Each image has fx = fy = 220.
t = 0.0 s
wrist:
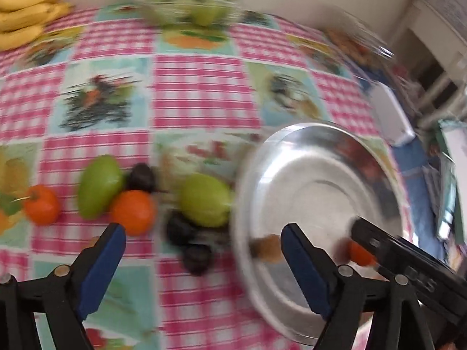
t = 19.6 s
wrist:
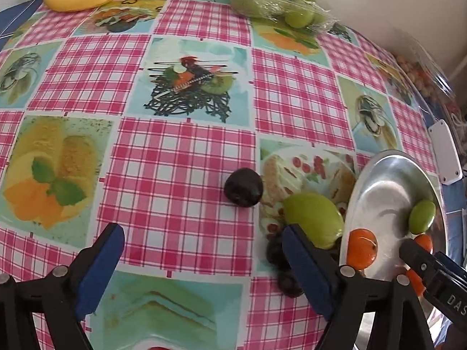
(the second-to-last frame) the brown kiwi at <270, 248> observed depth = 171 millimeters
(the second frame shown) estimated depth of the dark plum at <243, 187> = 156 millimeters
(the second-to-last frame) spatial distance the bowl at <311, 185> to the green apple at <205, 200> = 134 millimeters
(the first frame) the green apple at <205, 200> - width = 42 millimeters
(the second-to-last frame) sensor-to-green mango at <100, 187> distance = 159 millimeters
